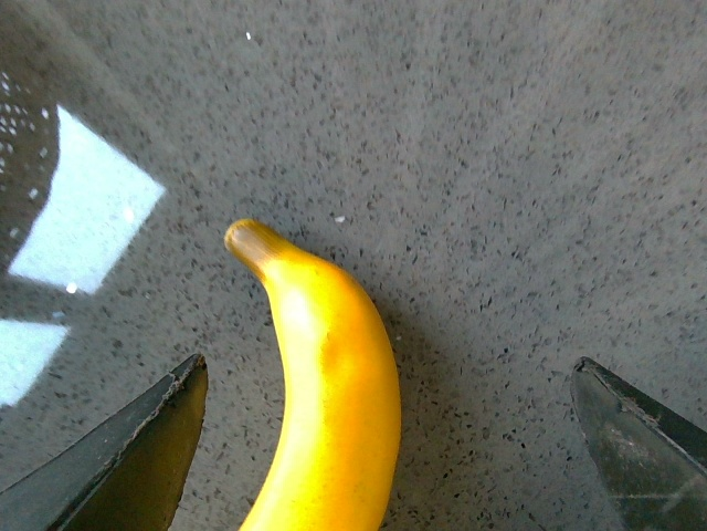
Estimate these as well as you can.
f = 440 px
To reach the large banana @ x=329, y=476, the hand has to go left.
